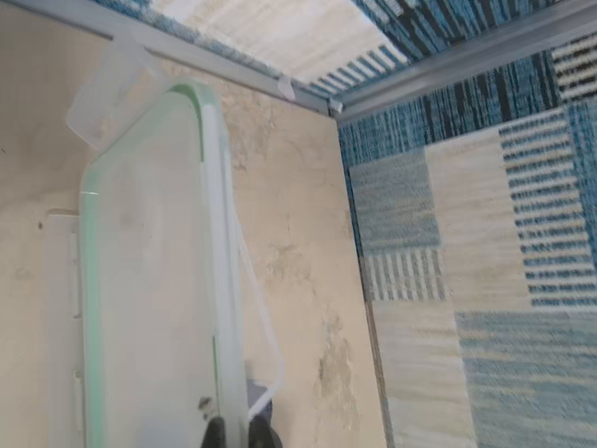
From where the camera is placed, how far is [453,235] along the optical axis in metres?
0.530

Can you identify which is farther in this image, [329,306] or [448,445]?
[448,445]

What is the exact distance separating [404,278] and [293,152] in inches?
10.17

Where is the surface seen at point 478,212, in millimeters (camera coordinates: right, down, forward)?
(225, -13, 513)

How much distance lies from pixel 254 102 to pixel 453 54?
273 mm

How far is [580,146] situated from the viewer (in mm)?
457

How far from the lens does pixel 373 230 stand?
588 mm

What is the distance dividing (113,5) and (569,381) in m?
0.595

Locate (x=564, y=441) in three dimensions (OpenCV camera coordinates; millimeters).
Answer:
(301, 236, 476)

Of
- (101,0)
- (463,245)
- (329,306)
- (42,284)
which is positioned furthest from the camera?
(463,245)

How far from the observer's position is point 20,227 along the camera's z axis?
17.5cm

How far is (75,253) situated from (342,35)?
13.60 inches

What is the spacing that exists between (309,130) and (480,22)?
8.44 inches

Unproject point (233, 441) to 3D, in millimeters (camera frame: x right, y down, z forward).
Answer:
(-16, 48, 83)

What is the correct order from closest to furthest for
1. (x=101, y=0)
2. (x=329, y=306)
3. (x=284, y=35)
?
(x=101, y=0) → (x=284, y=35) → (x=329, y=306)

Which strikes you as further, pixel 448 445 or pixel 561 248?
pixel 448 445

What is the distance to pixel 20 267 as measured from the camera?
17.2cm

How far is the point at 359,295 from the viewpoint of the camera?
52.2cm

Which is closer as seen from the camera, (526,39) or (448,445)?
(526,39)

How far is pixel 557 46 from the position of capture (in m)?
0.459

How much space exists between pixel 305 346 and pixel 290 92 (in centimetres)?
28.9

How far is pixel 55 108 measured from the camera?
0.203m

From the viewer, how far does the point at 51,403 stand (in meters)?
0.173
